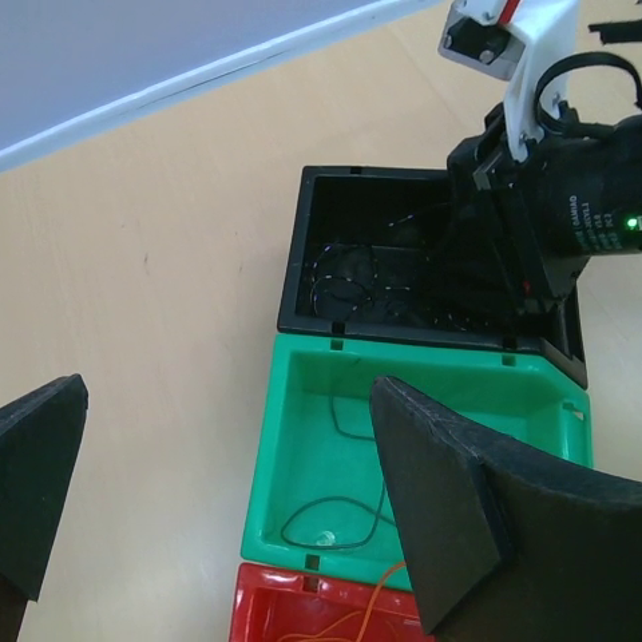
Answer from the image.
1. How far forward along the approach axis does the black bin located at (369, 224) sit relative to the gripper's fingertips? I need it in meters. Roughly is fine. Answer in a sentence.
The along-axis distance from the fingertips to the black bin located at (369, 224) works out to 0.21 m.
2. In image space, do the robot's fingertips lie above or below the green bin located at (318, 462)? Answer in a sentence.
The robot's fingertips appear above the green bin located at (318, 462) in the photo.
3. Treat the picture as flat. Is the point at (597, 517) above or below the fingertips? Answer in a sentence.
In the picture, the point at (597, 517) is below the fingertips.
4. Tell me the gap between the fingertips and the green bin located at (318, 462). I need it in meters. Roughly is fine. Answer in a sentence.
The gap between the jaw tips and the green bin located at (318, 462) is about 0.21 m.
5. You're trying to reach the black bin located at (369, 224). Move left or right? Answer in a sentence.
The black bin located at (369, 224) lies to the gripper's right.
